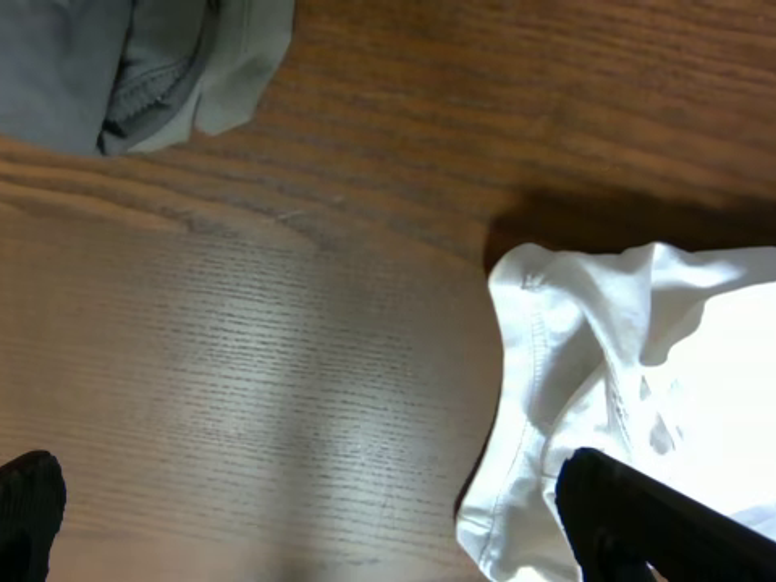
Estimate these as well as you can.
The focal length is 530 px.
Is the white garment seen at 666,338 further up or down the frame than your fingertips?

The white garment seen at 666,338 is further up in the frame.

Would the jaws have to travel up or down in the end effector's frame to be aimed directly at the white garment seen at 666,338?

You'd move down.

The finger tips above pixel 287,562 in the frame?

Yes.

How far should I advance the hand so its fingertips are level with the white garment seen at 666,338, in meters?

Looks like 0.108 m.

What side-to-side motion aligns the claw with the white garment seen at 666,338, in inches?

5.6 in right or so.

